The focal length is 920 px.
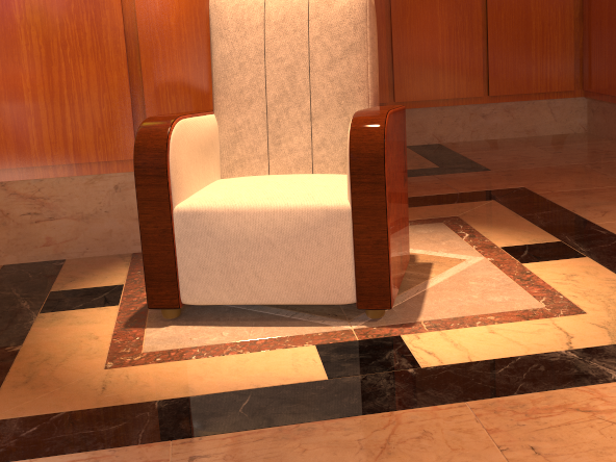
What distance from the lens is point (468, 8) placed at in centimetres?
575

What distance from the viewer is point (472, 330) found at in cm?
255

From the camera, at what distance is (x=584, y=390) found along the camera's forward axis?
2108 mm

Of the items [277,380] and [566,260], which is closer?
[277,380]

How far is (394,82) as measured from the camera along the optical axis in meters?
5.80

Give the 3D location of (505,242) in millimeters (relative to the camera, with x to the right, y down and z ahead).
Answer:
(743, 46, 3432)

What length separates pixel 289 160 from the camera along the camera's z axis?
9.85ft

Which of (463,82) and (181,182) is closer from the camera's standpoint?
(181,182)

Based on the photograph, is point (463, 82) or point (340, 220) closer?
point (340, 220)

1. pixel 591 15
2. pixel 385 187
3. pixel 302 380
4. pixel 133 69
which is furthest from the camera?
pixel 591 15

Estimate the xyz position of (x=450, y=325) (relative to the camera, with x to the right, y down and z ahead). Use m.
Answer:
(0.40, 0.27, 2.60)

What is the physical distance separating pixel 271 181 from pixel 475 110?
3.43m

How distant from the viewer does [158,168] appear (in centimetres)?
269

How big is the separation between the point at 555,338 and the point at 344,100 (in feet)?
3.38

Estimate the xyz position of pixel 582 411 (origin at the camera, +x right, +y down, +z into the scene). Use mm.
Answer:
(604, 398, 2007)

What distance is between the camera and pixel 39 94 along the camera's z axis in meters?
3.45

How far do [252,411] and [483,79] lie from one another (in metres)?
4.19

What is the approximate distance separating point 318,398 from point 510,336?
61 cm

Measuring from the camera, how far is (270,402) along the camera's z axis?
219cm

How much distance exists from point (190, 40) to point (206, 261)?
1.10 metres

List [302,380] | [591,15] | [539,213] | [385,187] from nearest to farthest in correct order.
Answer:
1. [302,380]
2. [385,187]
3. [539,213]
4. [591,15]

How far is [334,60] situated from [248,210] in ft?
2.01

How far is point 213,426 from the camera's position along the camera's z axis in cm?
209
